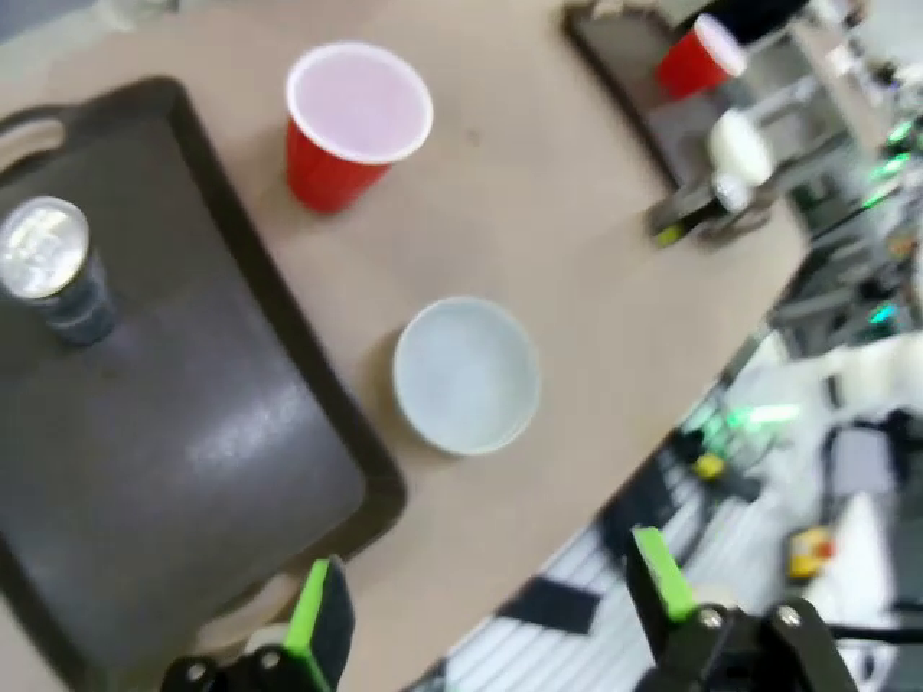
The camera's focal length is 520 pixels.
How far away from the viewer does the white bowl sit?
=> 40cm
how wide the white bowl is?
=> 12cm
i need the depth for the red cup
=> 31cm
